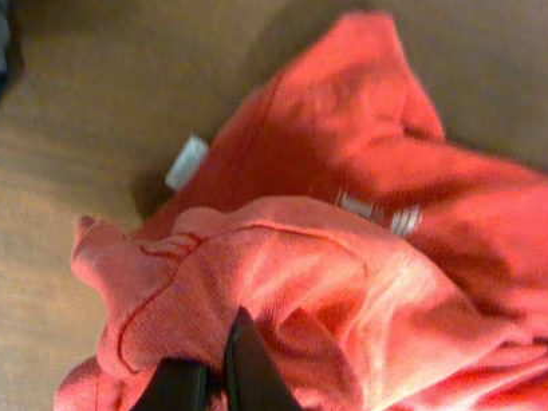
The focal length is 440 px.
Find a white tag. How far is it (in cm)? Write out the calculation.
Location: (196, 149)
Edge pixels: (171, 186), (201, 140)
Span in the image = √((201 − 171)² + (186 − 140)²) = 55 px
Actual span ≈ 3.5 cm
Depth = focal length × actual span ÷ span in the image = 440 × 3.5 ÷ 55 = 28.0 cm
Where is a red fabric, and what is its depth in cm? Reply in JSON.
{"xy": [481, 317], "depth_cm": 28.0}
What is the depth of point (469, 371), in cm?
28.3
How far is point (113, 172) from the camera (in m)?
0.271
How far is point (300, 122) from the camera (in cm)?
27.8
